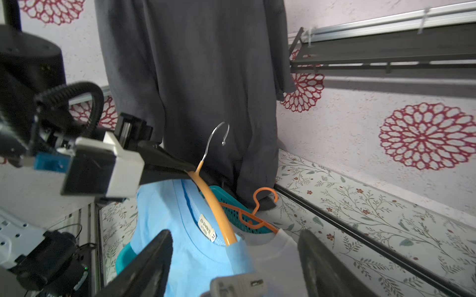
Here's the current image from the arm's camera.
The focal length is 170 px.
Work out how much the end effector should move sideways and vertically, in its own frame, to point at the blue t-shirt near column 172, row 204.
9.3 centimeters left / 9.1 centimeters down

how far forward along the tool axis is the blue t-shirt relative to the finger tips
~11.6 centimeters

